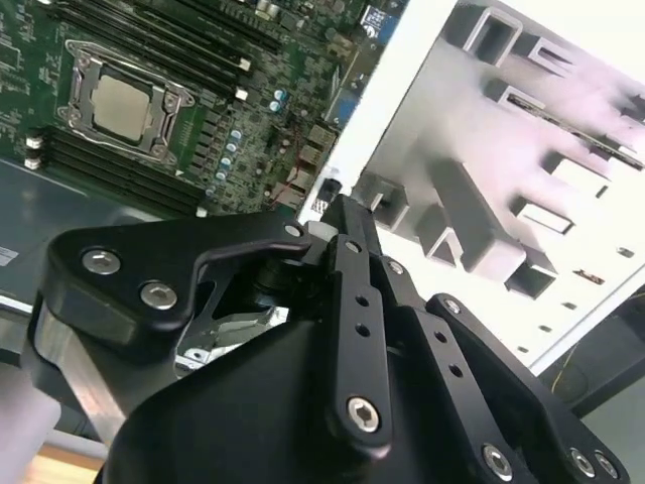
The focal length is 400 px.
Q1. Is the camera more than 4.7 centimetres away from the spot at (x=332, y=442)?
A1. Yes.

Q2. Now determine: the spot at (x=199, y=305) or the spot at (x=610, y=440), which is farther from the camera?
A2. The spot at (x=610, y=440) is further away.

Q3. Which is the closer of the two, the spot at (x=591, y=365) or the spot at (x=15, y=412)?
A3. Pretty sure it's the spot at (x=15, y=412).

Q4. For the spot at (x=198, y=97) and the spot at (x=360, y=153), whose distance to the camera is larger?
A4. the spot at (x=198, y=97)

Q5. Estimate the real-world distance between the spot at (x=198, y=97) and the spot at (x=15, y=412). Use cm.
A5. Close to 32.9 centimetres.

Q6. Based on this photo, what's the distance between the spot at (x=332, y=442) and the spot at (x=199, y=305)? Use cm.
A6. Estimated: 5.0 centimetres.

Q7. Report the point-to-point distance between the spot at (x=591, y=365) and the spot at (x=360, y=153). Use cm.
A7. Roughly 188.6 centimetres in a straight line.

